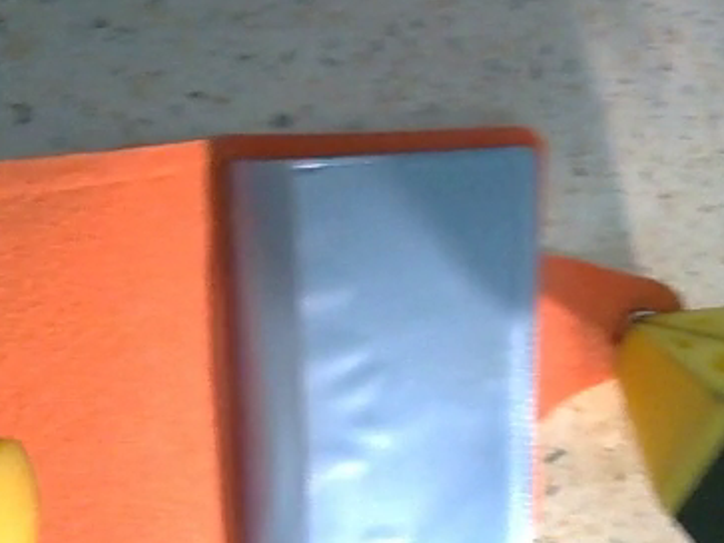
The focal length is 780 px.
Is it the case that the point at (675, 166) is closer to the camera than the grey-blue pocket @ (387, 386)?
No.
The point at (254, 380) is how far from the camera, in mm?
150
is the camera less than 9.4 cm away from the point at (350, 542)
No.
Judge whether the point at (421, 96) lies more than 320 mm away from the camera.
No.
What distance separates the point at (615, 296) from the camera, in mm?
192
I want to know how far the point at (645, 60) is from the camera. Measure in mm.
188
